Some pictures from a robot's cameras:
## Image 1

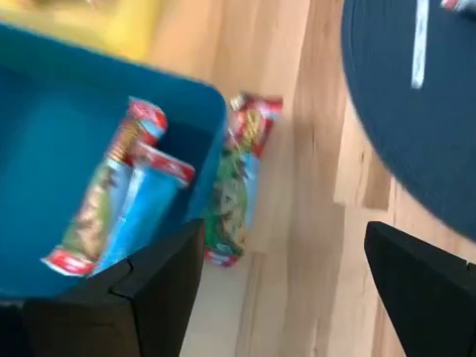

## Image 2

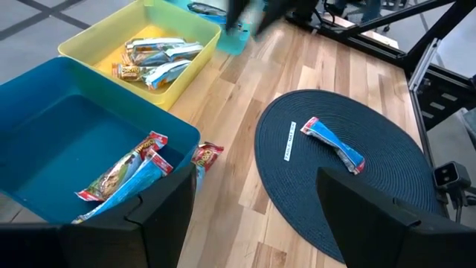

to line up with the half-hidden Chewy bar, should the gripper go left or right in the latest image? right
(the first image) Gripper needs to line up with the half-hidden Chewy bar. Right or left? left
